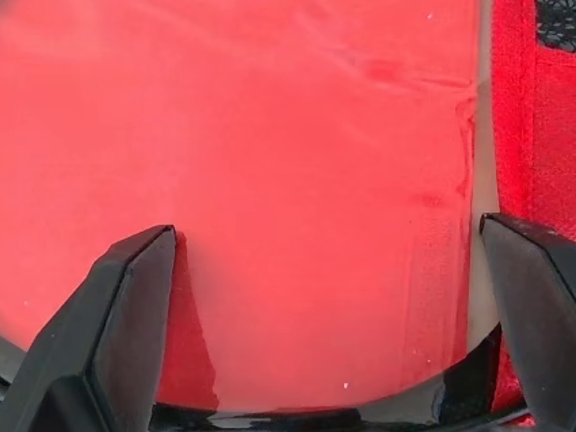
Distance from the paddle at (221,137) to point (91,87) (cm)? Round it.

They're about 4cm apart.

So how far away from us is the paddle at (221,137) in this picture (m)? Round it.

I'd estimate 0.14m.

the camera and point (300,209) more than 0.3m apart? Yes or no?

No.

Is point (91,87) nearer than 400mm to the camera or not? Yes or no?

Yes.

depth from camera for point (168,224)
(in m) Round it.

About 0.13m.

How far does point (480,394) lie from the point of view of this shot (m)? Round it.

Looks like 0.12m.

